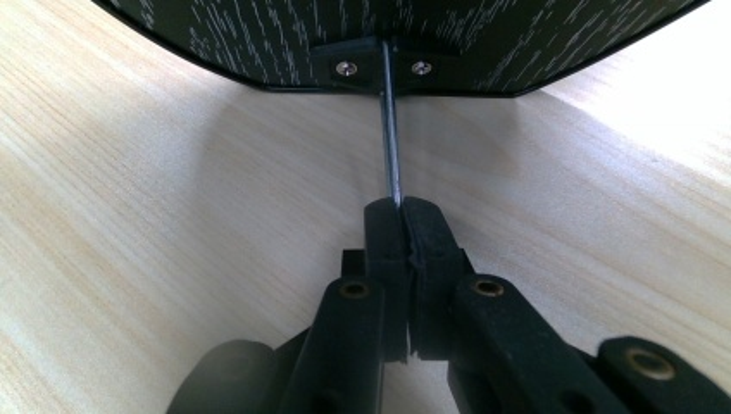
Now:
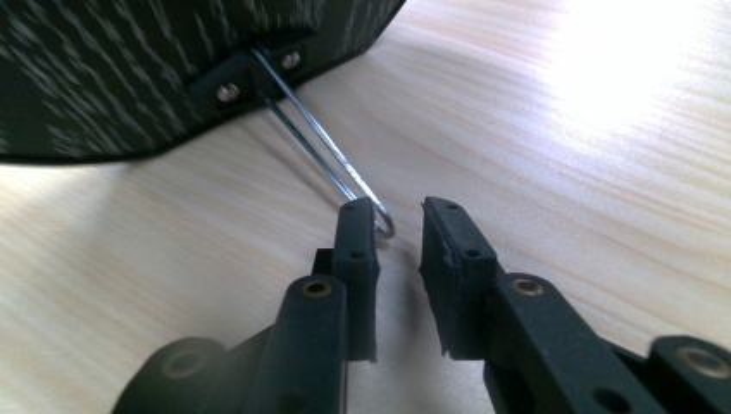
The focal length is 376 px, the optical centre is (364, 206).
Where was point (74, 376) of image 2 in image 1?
hidden
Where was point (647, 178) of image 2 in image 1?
out of view
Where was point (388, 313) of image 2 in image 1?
hidden
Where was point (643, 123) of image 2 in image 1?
out of view
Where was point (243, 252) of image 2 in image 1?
hidden
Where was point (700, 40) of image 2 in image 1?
out of view
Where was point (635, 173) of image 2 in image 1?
out of view
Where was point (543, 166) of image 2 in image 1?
[716, 214]
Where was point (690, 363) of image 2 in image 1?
on the gripper
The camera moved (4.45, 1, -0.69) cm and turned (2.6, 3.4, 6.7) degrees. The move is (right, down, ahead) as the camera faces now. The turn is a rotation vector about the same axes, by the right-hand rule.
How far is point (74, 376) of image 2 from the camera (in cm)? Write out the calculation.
Match in image 1: hidden, so can't triangulate
Depth by eye ≈ 9.8 cm
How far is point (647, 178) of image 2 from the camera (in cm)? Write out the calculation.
Match in image 1: out of view, so can't triangulate
Depth by eye ≈ 14.0 cm
